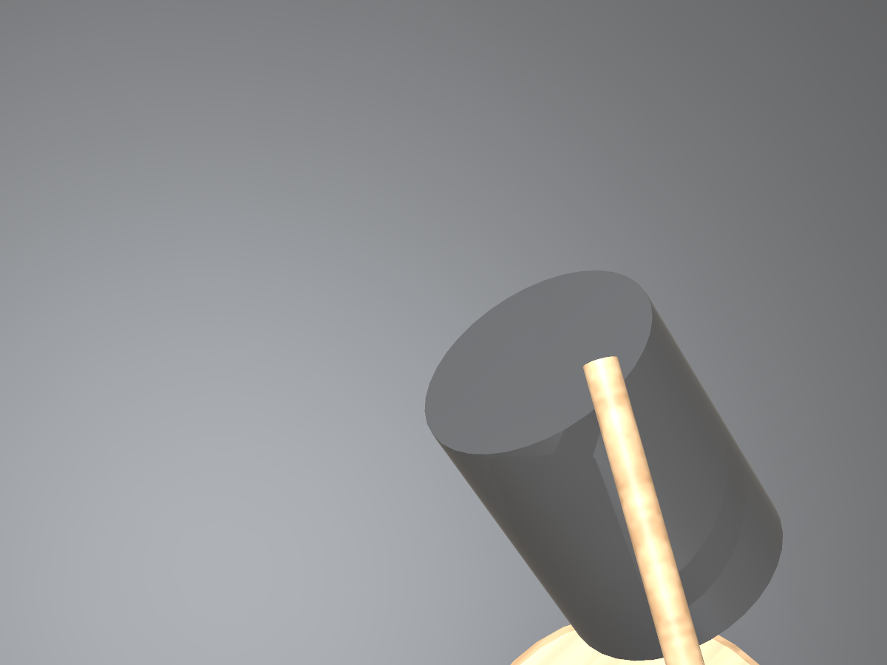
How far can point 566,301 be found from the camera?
549mm

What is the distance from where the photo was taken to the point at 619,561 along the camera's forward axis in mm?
532

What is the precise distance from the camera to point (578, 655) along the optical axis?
2.289 ft

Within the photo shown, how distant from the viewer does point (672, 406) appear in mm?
521

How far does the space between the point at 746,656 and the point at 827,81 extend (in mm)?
254

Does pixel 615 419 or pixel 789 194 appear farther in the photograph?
pixel 789 194

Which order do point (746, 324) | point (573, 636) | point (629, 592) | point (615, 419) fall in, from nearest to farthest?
point (615, 419) → point (629, 592) → point (573, 636) → point (746, 324)

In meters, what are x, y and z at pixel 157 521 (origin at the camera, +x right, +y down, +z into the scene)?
(-0.116, 0.076, 0.733)

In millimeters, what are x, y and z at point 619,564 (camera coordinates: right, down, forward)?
(52, 68, 533)

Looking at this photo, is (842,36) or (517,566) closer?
(517,566)

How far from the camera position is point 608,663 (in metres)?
0.696

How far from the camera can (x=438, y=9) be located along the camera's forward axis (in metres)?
0.803

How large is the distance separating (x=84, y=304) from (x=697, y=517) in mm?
329

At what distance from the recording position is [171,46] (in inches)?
31.52

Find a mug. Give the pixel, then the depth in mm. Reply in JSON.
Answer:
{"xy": [562, 468], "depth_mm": 511}

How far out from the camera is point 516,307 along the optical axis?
0.560 meters

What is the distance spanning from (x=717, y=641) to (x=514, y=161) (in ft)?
0.727

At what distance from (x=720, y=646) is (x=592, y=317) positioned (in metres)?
0.214
